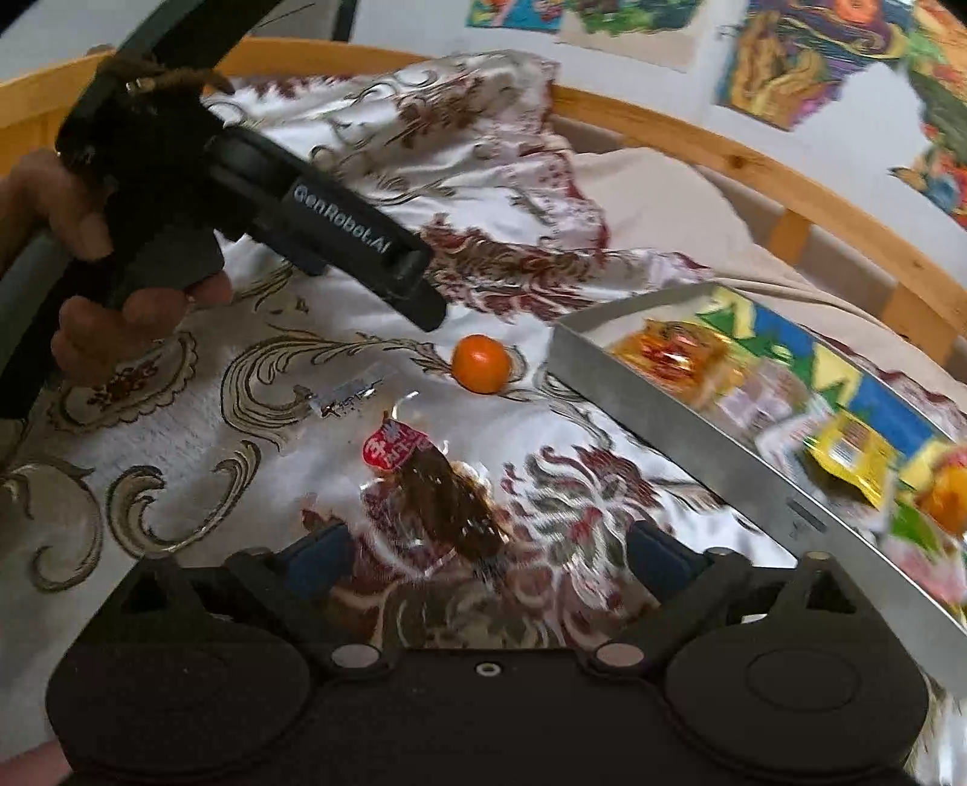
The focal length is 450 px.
Question: Determine the physical width of the small orange.
A) 3.4cm
B) 7.3cm
Answer: A) 3.4cm

Question: Can you see whether the small orange or the red label located at (394, 440) is farther from the camera?
A) the small orange
B) the red label
Answer: A) the small orange

Question: How far away from the viewer does the grey tray sit?
A) 17.8cm
B) 8.8cm
Answer: A) 17.8cm

